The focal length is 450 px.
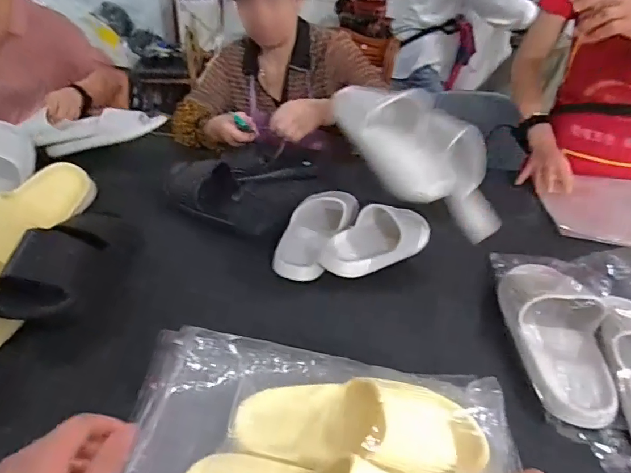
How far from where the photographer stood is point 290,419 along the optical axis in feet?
1.562

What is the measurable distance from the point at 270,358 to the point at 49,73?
1.255 meters

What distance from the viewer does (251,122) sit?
994 millimetres

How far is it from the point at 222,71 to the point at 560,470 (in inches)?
45.74

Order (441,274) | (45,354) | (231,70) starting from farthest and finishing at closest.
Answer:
(231,70), (441,274), (45,354)

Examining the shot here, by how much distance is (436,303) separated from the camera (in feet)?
2.272

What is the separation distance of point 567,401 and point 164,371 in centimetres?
45.5

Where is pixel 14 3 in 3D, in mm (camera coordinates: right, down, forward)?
(-882, -684, 1316)

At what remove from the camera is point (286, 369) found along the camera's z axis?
536mm

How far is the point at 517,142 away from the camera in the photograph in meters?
1.058

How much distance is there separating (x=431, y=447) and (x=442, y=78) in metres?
1.627

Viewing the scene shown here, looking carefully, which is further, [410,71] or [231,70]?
[410,71]

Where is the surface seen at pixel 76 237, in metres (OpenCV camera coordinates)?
(-0.352, 0.001, 0.663)

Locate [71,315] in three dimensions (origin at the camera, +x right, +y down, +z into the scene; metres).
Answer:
(-0.342, 0.110, 0.631)

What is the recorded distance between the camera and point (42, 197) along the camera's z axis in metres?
0.712

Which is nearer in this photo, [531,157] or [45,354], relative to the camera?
[45,354]

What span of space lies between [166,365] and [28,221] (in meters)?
0.372

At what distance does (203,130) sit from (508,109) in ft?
2.530

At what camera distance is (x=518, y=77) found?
111.3 centimetres

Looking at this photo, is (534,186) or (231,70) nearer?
(534,186)

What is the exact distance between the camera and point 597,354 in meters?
0.564

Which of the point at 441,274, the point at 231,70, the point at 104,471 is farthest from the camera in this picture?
the point at 231,70

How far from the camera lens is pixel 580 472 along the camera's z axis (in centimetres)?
50.9
